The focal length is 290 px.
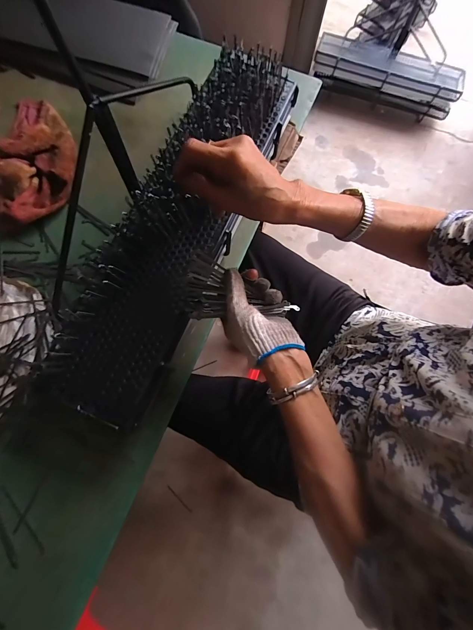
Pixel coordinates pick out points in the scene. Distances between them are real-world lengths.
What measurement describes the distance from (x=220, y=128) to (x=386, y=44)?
4.863 feet

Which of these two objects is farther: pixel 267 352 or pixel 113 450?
pixel 113 450

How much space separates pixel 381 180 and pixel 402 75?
1.423 feet

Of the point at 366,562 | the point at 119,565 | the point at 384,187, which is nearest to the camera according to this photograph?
the point at 366,562

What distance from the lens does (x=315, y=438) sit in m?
0.30

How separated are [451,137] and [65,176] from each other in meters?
1.65

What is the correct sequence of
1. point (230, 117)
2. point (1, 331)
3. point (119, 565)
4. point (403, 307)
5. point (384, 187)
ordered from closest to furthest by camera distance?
point (230, 117), point (1, 331), point (119, 565), point (403, 307), point (384, 187)

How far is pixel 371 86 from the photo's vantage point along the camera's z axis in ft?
4.16

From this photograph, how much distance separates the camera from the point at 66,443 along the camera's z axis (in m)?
0.43

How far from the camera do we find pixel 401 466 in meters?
0.25

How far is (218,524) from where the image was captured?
3.016ft

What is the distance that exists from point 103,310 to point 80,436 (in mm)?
198

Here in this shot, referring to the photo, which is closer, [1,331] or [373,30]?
[1,331]

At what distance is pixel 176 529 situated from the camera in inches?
35.30

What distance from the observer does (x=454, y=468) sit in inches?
8.41

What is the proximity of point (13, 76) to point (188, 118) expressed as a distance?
0.46 meters

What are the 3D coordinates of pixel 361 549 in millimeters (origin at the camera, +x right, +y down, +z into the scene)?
(117, 220, 269)

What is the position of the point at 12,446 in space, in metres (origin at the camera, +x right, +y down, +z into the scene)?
(-0.330, 0.195, 0.424)

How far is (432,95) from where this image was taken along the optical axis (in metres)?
1.24

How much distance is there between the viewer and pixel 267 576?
892 millimetres

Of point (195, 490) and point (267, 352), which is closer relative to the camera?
point (267, 352)

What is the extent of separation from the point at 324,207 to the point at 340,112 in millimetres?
1375

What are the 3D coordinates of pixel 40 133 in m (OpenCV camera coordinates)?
(-0.372, -0.346, 0.546)
